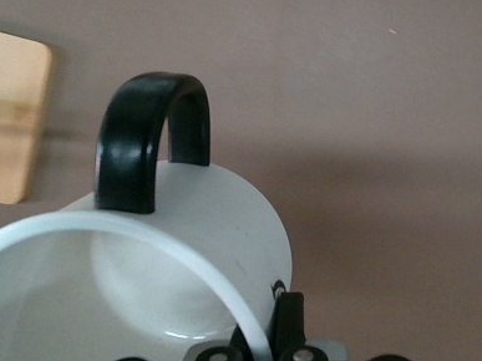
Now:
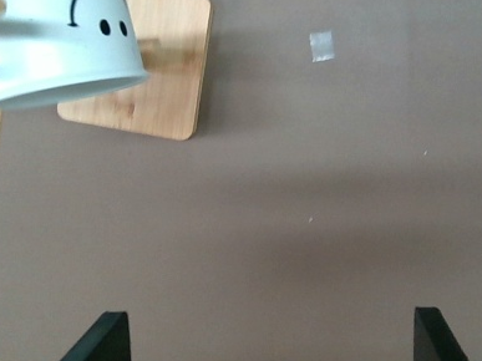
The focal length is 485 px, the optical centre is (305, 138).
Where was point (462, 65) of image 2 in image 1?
[332, 148]
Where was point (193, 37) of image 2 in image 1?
[27, 89]
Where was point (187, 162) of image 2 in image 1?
hidden
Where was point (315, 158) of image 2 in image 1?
hidden
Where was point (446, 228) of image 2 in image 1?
hidden
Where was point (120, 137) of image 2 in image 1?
out of view
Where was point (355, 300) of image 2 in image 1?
out of view
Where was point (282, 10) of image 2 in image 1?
[133, 67]
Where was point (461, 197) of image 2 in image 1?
[321, 294]
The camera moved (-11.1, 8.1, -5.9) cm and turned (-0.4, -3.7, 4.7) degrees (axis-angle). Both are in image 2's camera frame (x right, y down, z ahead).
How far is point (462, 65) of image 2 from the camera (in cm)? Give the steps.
Match in image 1: (332, 148)
Lens distortion: small
With the camera's turn undone = (332, 148) rotated by (0.4, 3.7, -4.7) degrees = (364, 141)
Shift in x = 364 - 462 = -98 px
Pixels from centre = 364 - 305 = 59 px
Depth = (focal length * move right - pixels from centre * move ahead) / shift = (485 * (-11.1) - 59 * (-5.9)) / (-98) = (-5383.5 - (-348.1)) / (-98) = -5035.4 / (-98) = 51.4 cm
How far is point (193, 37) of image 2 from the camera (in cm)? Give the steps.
Match in image 1: (27, 89)
Lens distortion: small
With the camera's turn undone = (27, 89) rotated by (0.4, 3.7, -4.7) degrees = (64, 108)
Shift in x = 64 - 193 = -129 px
Pixels from centre = 64 - 305 = -241 px
Depth = (focal length * move right - pixels from centre * move ahead) / shift = (485 * (-11.1) - (-241) * (-5.9)) / (-129) = (-5383.5 - 1421.9) / (-129) = -6805.4 / (-129) = 52.8 cm
